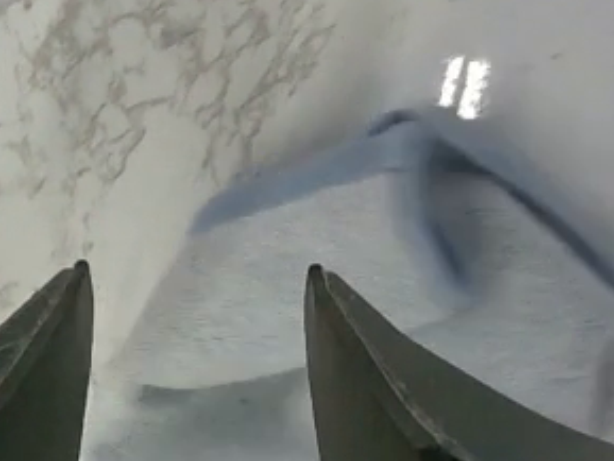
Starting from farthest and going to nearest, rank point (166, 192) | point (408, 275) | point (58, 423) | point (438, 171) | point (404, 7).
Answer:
point (166, 192)
point (404, 7)
point (438, 171)
point (408, 275)
point (58, 423)

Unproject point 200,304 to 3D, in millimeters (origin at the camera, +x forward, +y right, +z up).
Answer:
(267, -34, -24)

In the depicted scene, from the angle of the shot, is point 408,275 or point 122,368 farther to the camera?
point 122,368

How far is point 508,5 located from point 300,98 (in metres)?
0.079

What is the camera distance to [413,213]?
0.234 meters

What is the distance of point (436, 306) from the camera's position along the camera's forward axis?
0.235m

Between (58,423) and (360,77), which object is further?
(360,77)

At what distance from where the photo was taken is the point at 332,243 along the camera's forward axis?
246 millimetres

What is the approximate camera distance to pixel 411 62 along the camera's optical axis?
0.282 meters

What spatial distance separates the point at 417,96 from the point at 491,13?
0.035 metres

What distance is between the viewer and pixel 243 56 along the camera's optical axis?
0.312 meters

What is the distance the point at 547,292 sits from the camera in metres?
0.234

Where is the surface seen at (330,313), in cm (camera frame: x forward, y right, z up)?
(12.5, 0.3, -1.2)

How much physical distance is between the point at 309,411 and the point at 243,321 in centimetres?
3.4

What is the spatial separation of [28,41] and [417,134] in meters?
0.203

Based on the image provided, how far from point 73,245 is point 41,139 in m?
0.051

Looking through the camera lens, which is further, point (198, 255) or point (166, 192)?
point (166, 192)

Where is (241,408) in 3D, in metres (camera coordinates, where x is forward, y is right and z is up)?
(0.271, -0.022, -0.057)

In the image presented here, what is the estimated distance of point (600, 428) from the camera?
24.0cm

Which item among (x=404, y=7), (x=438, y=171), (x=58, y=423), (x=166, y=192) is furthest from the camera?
(x=166, y=192)

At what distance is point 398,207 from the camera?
0.235 metres

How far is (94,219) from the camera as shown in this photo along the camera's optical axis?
361 mm

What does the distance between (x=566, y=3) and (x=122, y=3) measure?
17.5 centimetres
